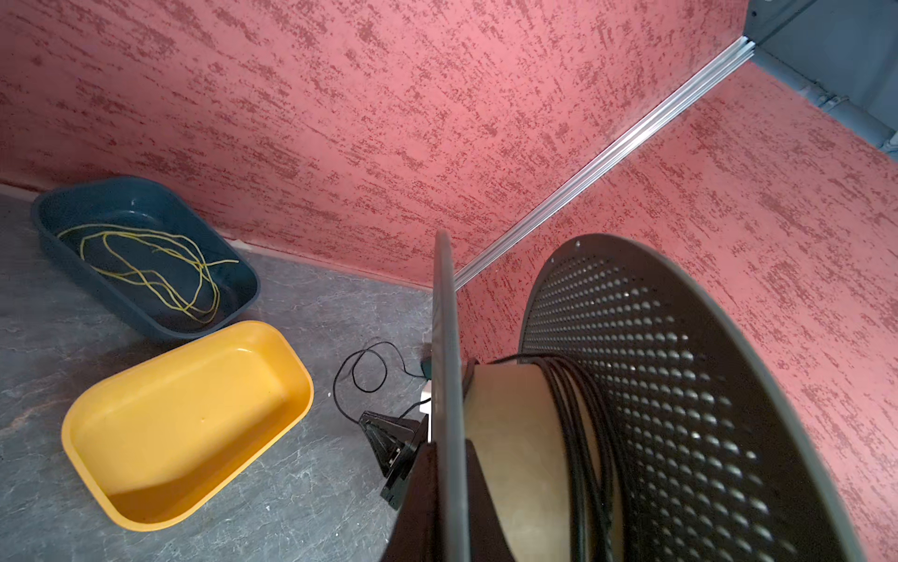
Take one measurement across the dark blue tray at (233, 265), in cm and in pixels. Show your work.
Actual span ≈ 17.7 cm
Edges: (100, 302), (185, 202)
Span in the image = √((185 − 100)² + (302 − 202)²) = 131 px
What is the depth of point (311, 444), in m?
0.521
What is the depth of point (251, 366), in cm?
51.3
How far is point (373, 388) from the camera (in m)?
0.671
